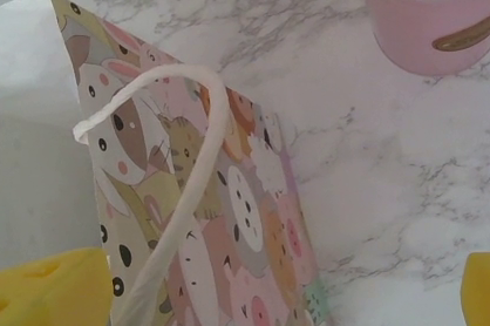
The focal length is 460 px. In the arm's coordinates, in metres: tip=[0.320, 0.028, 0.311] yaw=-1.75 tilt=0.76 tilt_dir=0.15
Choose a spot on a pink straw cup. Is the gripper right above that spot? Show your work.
Pink straw cup: at (442, 21)
Where the gripper would land: (398, 238)
Gap right in the image ≈ 0.043 m
Gap up in the image ≈ 0.125 m
Image right, in the arm's axes = (cos(yaw), sin(yaw)) = (cos(-1.75), sin(-1.75)) = (-0.178, -0.984)
Image up, in the arm's axes = (-sin(yaw), cos(yaw)) = (0.984, -0.178)
Move = gap right · image right + gap up · image up = 0.043 · (-0.178, -0.984) + 0.125 · (0.984, -0.178) = (0.115, -0.065) m
New position = tip + move = (0.320, 0.028) + (0.115, -0.065) = (0.435, -0.037) m
Distance to move = √(0.115² + (-0.065)²) = 0.132 m
Lined up (within 0.02 m)? 0.132 ≥ 0.02, so no
